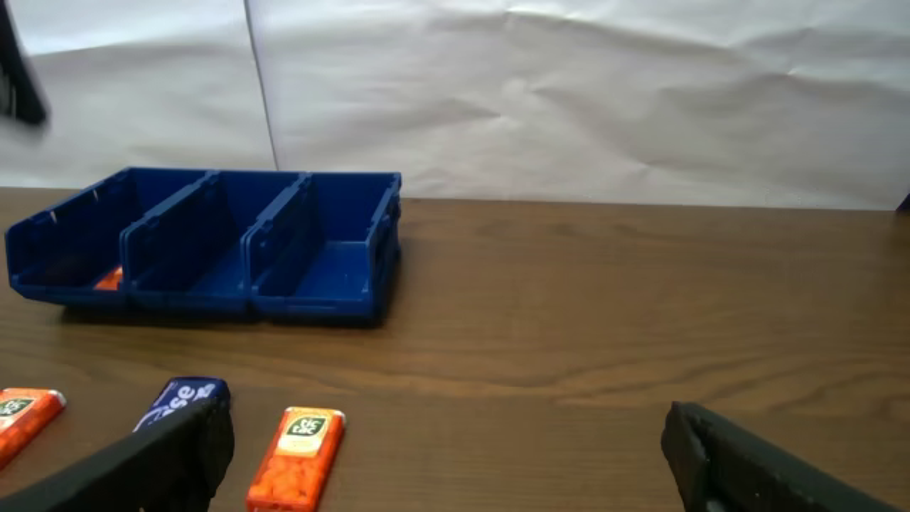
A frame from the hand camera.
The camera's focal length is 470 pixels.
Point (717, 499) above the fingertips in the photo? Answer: Nope.
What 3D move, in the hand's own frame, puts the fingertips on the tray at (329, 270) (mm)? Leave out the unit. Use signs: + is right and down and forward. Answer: [-127, 151, 320]
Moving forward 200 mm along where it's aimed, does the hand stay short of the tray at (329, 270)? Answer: Yep.
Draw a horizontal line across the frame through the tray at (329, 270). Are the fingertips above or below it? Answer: Below.
